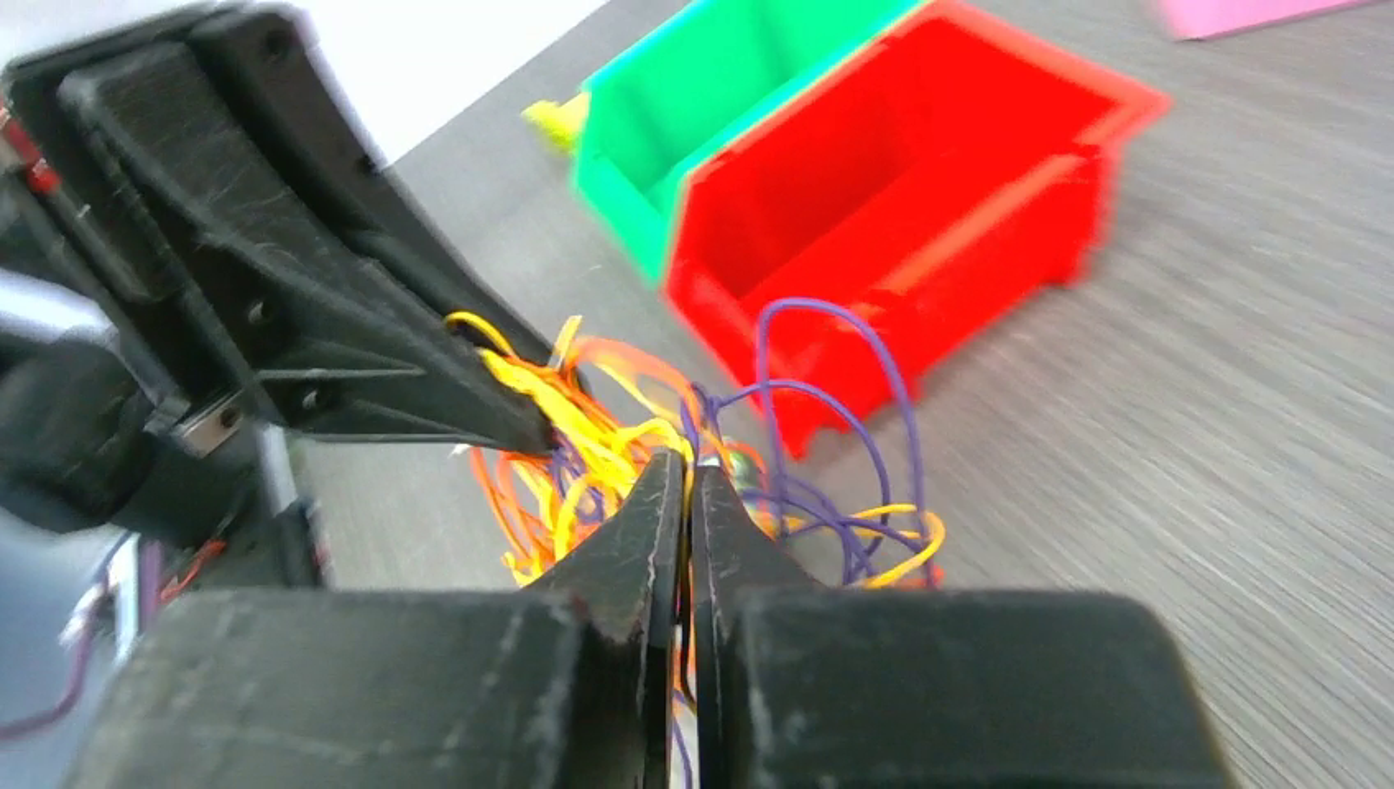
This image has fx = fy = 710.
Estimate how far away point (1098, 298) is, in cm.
30.1
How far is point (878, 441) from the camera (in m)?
0.305
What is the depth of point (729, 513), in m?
0.110
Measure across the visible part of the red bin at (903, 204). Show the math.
Actual size ~ 18.7 cm
Opposite edges: (712, 350), (1100, 68)
Size in pixels = sqrt((1100 - 712)**2 + (350 - 68)**2) = 480 px
